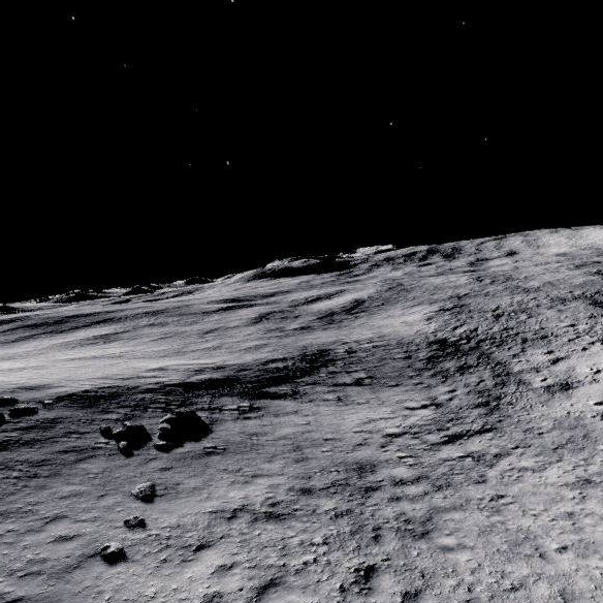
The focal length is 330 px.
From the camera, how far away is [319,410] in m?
20.3

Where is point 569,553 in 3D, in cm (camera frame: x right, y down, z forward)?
(690, 652, 820)

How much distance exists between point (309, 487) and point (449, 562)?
16.4ft

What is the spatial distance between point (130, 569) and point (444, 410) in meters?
18.1

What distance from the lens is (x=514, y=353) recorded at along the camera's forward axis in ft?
96.9

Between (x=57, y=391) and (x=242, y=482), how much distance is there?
15247mm

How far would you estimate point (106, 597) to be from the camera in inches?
258

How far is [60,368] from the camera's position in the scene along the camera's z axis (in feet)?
97.2

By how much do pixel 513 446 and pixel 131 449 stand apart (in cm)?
1703

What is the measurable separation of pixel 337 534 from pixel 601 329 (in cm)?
3712

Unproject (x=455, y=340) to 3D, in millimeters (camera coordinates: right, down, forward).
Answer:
(16863, 4349, 35609)

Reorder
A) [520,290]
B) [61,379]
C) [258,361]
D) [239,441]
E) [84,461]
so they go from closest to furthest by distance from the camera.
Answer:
1. [84,461]
2. [239,441]
3. [61,379]
4. [258,361]
5. [520,290]

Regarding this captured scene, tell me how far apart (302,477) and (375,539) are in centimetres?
412

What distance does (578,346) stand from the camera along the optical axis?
2873cm

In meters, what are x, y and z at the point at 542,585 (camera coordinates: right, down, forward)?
(5.42, 6.41, 7.15)

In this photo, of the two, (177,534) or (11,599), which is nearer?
(11,599)

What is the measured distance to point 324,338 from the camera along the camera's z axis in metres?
42.5

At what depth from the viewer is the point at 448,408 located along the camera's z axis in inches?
807

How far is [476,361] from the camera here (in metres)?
28.9

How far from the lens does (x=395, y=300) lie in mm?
64965

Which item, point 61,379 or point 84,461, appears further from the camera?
point 61,379

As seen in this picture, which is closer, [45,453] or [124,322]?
[45,453]

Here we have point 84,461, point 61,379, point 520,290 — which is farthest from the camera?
point 520,290
